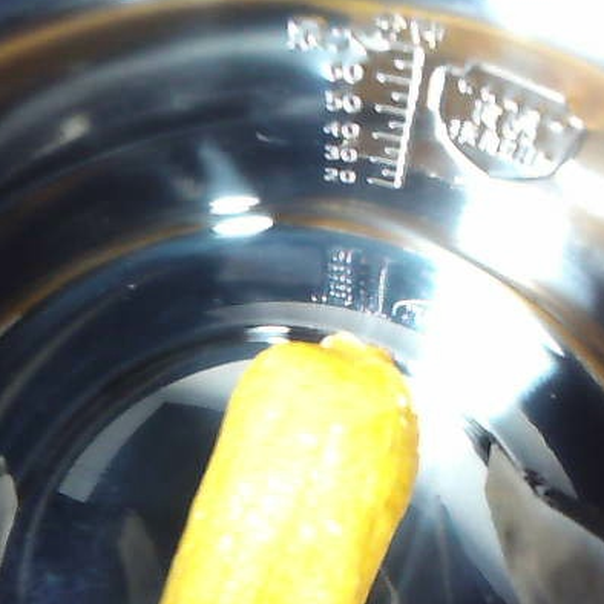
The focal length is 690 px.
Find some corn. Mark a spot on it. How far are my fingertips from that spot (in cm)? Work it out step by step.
Where the fingertips would meet: at (255, 479), depth: about 13.4 cm
Corn: at (302, 494), depth: about 11.6 cm
Ahead = object depth - fingertip depth = 11.6 - 13.4 = -1.8 cm
Right of the fingertips: about 0.8 cm
Down from the fingertips: about -0.1 cm
Total distance = sqrt(ahead^2 + right^2 + down^2) = sqrt((-1.8)^2 + 0.8^2 + (-0.1)^2) = 2.0 cm
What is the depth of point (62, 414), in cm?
18.7
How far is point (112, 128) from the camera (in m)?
0.14
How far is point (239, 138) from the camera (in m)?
0.14
